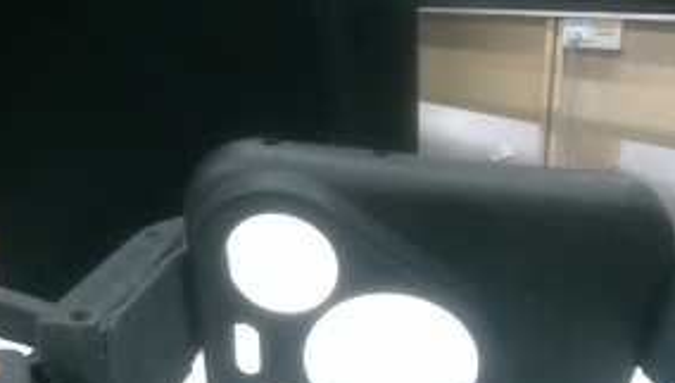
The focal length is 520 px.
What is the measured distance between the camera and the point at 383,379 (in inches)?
3.31

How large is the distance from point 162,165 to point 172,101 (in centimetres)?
15.4

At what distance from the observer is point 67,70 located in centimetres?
105.9

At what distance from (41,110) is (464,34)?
130.0 centimetres

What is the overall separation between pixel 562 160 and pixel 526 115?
0.19 metres

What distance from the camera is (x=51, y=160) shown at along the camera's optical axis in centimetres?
105.4

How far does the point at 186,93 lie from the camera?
50.50 inches

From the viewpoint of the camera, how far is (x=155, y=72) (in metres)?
1.21

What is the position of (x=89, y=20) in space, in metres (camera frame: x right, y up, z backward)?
(-0.505, 0.349, -1.087)

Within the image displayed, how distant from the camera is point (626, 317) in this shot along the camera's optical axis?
0.256 feet

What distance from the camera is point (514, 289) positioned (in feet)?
0.26

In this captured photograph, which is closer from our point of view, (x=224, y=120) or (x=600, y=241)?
(x=600, y=241)

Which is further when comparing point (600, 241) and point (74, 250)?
point (74, 250)

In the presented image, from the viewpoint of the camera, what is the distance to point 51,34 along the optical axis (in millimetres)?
1032

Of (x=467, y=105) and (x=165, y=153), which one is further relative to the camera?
(x=467, y=105)

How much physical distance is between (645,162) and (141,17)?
6.330 ft

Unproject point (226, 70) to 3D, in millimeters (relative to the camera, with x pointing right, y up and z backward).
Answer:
(-283, 313, -1361)

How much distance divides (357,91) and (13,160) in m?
0.91

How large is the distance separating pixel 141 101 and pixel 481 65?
1.12 meters

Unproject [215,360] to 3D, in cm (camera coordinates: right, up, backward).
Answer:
(-2.1, -2.9, -8.9)

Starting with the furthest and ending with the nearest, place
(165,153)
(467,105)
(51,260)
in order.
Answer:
(467,105) > (165,153) > (51,260)

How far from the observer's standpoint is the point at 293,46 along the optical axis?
1.50m

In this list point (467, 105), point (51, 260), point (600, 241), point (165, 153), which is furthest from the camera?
point (467, 105)
